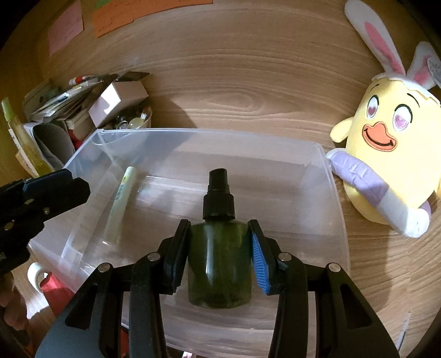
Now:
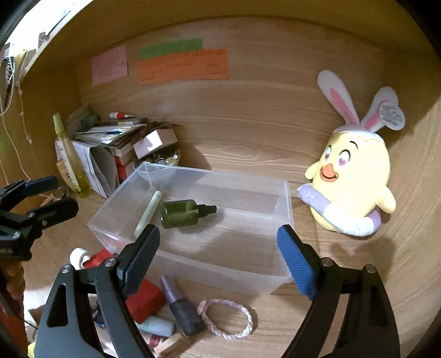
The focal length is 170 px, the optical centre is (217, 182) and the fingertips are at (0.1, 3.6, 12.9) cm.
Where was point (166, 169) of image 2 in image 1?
[131, 135]
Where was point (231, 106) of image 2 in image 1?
[219, 38]
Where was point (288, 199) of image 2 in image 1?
[328, 173]
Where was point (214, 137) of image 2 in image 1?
[198, 83]
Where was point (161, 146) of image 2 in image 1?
[120, 104]
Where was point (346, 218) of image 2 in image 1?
[405, 210]
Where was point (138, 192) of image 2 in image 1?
[94, 172]
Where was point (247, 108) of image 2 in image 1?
[242, 39]
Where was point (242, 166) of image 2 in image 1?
[239, 123]
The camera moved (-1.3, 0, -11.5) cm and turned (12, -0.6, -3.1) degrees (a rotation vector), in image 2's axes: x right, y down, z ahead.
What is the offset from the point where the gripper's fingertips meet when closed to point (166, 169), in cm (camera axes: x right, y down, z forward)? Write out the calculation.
Match in image 1: (131, 135)
Lens distortion: too large to triangulate
Depth ≈ 29.2 cm
Right of the camera ≈ -9.0 cm
Down from the camera ≈ -2.4 cm
From the fingertips = (right, down, depth) − fingertips = (-9.0, -2.4, 29.2) − (0.1, 3.6, 12.9) = (-9.1, -6.0, 16.3) cm
Is that point where the fingertips would close? no
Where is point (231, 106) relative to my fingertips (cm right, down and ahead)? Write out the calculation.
Match in image 1: (219, 38)
Lens distortion: too large to triangulate
Depth ≈ 31.1 cm
Right of the camera ≈ 2.7 cm
Down from the camera ≈ -14.9 cm
From the fingertips = (right, down, depth) − fingertips = (2.7, -14.9, 31.1) − (0.1, 3.6, 12.9) = (2.6, -18.5, 18.2) cm
Is that point where the fingertips would close? no
